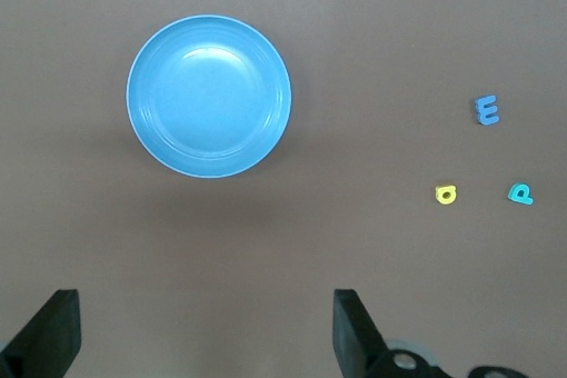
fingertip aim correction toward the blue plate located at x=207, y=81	24 millimeters to the left and 96 millimeters up
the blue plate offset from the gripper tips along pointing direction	376 millimeters
